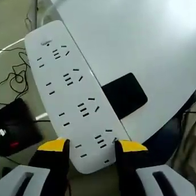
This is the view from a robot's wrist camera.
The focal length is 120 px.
Do you know how wide the white power strip at x=72, y=105 is in millimetres? Just the number.
Answer: 72
Which is closer to where the photo was taken from, the white power strip at x=72, y=105 or the white table at x=150, y=35?
Answer: white power strip
